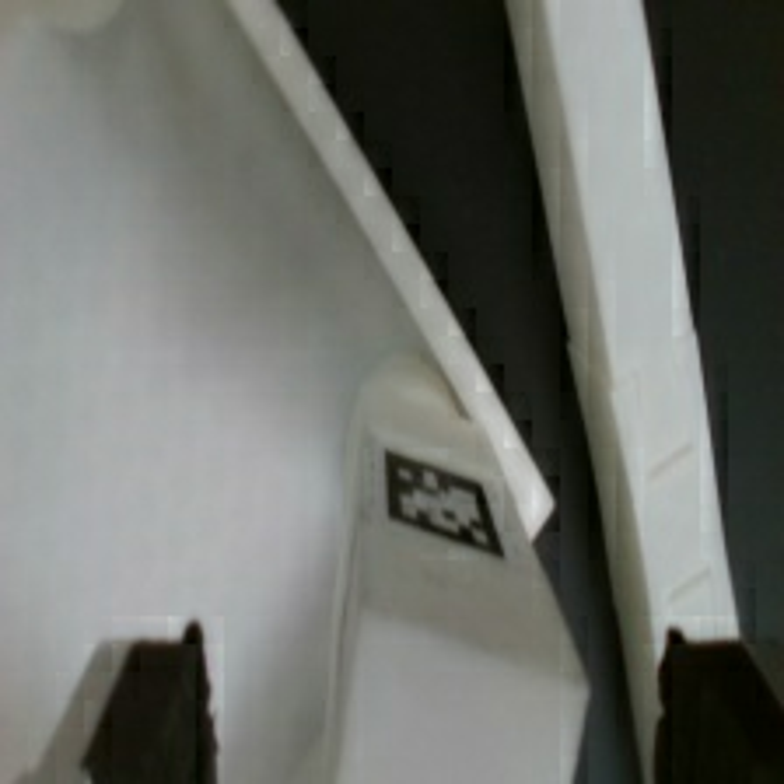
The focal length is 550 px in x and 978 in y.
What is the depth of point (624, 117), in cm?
12.2
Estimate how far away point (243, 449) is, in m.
0.157
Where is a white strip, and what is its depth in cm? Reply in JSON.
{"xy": [614, 281], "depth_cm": 12.7}
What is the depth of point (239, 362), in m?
0.153
